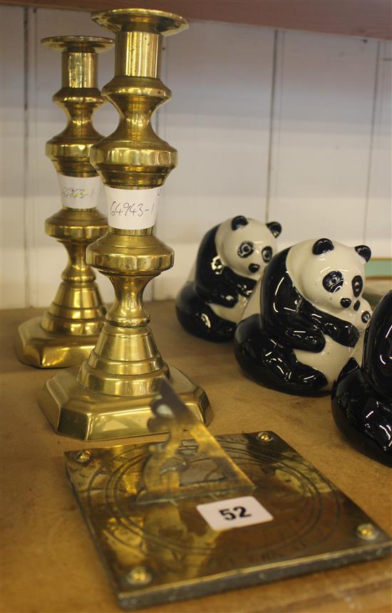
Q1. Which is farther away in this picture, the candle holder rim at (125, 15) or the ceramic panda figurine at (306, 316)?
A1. The ceramic panda figurine

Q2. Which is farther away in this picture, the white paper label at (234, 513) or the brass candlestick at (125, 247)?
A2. The brass candlestick

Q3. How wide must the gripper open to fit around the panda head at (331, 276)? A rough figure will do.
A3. 7 centimetres

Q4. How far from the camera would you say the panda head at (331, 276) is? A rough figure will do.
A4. 71 centimetres

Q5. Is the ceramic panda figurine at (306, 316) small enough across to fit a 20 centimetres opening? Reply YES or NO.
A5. YES

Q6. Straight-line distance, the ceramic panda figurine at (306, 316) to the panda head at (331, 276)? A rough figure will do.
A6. 3 centimetres

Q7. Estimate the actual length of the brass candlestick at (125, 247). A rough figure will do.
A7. 26 centimetres

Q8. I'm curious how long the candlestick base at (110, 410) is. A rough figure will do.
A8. 10 centimetres

